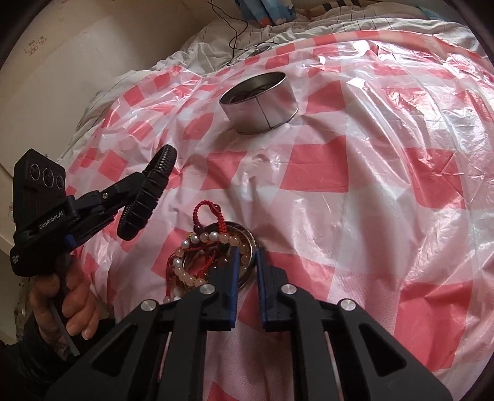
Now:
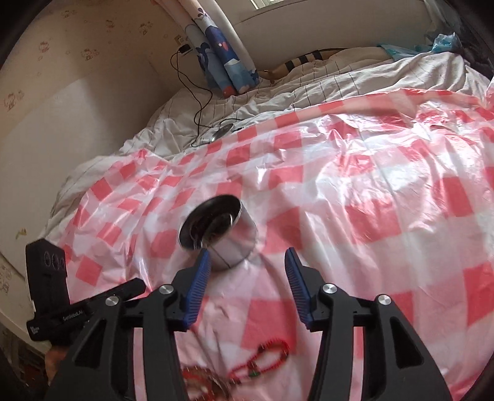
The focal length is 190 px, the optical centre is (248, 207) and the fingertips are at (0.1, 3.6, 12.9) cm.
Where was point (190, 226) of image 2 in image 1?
[230, 99]
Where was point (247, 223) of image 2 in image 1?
[289, 94]
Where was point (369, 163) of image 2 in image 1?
[402, 72]
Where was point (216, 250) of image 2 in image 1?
[260, 104]
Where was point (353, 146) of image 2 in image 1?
[387, 61]
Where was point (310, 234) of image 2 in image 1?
[352, 96]
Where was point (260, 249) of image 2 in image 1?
[301, 113]
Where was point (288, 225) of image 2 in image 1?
[330, 92]
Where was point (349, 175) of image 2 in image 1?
[384, 75]
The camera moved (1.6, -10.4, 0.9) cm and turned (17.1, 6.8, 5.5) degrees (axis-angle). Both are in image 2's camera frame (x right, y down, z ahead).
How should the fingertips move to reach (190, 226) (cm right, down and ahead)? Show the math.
Same point in image 1: (230, 99)
Lens distortion: too large to triangulate
Depth ≈ 26.5 cm
Right of the camera ≈ -8.3 cm
Down from the camera ≈ 2.8 cm
From the fingertips = (right, down, depth) - fingertips = (-8.3, 2.8, 26.5) - (0.1, 3.6, 12.9) = (-8.4, -0.8, 13.6) cm
Between the fingers? no
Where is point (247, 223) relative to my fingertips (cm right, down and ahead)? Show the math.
Same point in image 1: (289, 94)
Lens distortion: too large to triangulate
Depth ≈ 23.2 cm
Right of the camera = (x - centre x) * depth / focal length = (247 - 248) * 23.2 / 190 = -0.1 cm
Down from the camera = (y - centre y) * depth / focal length = (223 - 207) * 23.2 / 190 = 2.0 cm
From the fingertips = (right, down, depth) - fingertips = (-0.1, 2.0, 23.2) - (0.1, 3.6, 12.9) = (-0.2, -1.6, 10.3) cm
Between the fingers? no
